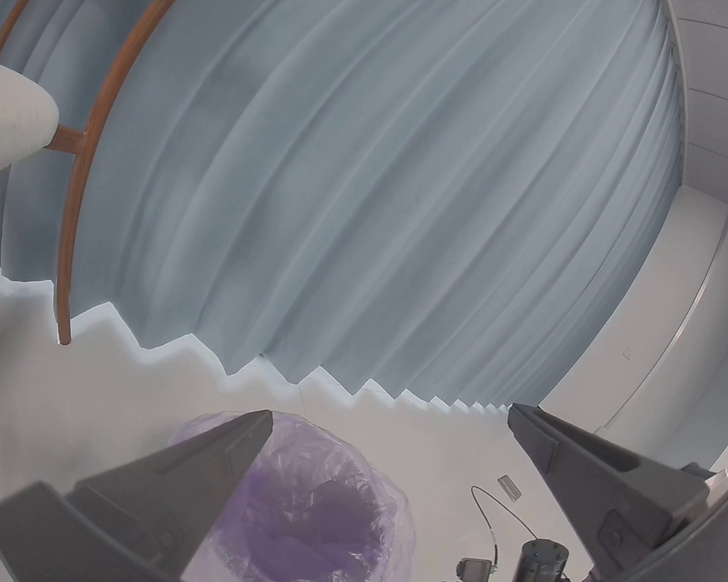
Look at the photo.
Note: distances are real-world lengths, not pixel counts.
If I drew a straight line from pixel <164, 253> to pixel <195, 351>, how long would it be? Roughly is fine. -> ~29 centimeters
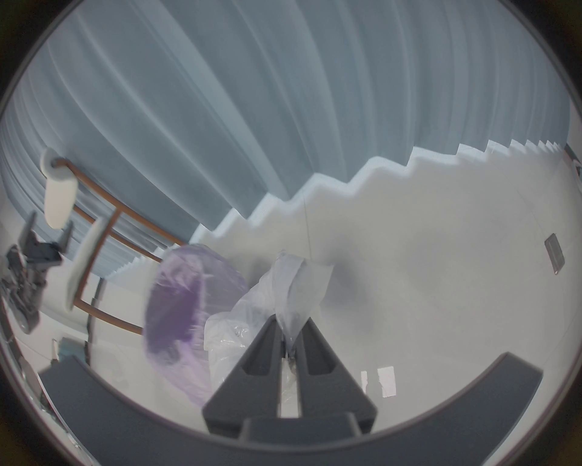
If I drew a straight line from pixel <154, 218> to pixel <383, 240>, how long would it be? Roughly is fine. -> ~85 centimeters
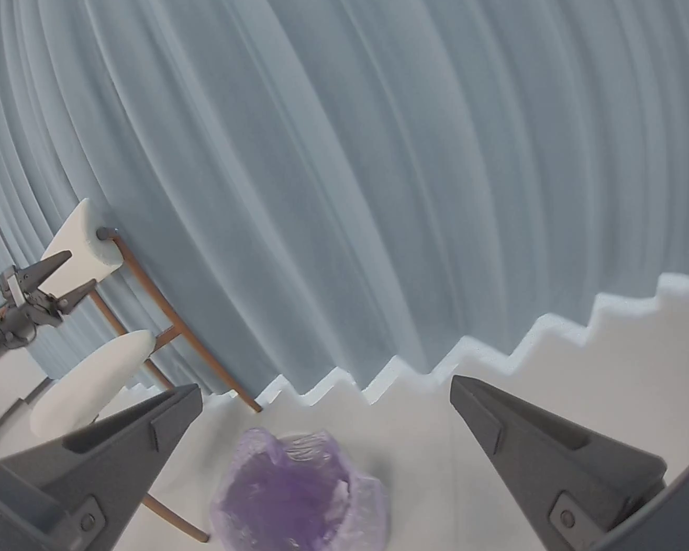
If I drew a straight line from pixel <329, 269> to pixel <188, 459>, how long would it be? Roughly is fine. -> ~79 centimeters
